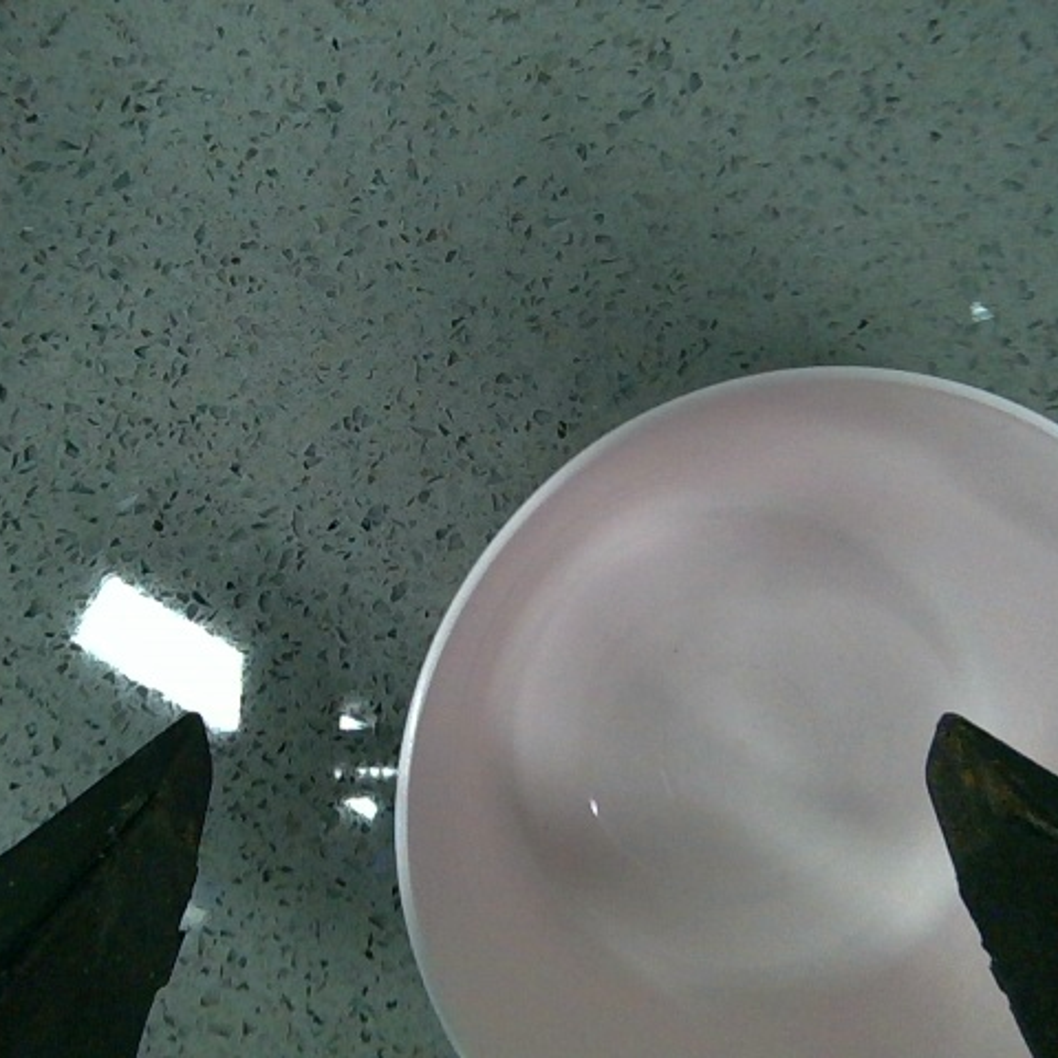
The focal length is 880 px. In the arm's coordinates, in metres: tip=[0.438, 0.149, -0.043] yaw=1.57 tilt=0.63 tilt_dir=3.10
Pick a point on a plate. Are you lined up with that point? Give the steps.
Plate: pixel (671, 849)
Where the gripper would land if lowered straight down: (513, 701)
Error right in the picture ~ 0.028 m
Error up in the picture ~ -0.025 m
Picture right, in the arm's axes = (cos(yaw), sin(yaw)) = (cos(1.57), sin(1.57)) = (0.001, 1.000)
Picture up, in the arm's axes = (-sin(yaw), cos(yaw)) = (-1.000, 0.001)
Move = error right * picture right + error up * picture up = 0.028 * (0.001, 1.000) + (-0.025) * (-1.000, 0.001) = (0.025, 0.028) m
Goal = tip + move = (0.438, 0.149) + (0.025, 0.028) = (0.463, 0.177) m
Distance to move = sqrt(0.025**2 + 0.028**2) = 0.038 m
Lined up (within 0.02 m)? 0.038 >= 0.02, so no
